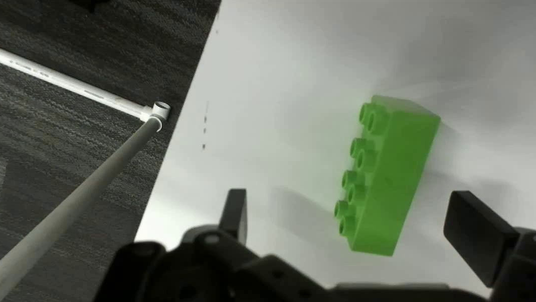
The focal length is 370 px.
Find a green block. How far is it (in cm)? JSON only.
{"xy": [391, 186], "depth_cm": 15.0}
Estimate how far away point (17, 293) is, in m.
1.16
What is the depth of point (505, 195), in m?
0.19
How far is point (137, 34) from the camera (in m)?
0.86
